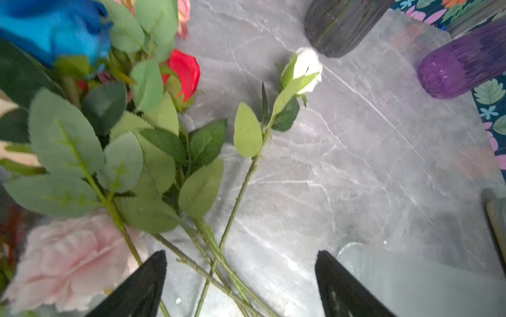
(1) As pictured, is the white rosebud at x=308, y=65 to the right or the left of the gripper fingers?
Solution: right
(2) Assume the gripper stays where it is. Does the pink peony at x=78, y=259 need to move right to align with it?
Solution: yep
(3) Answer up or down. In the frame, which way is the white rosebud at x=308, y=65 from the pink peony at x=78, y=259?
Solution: up
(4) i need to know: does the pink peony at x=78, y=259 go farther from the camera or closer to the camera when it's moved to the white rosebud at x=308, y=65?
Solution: farther
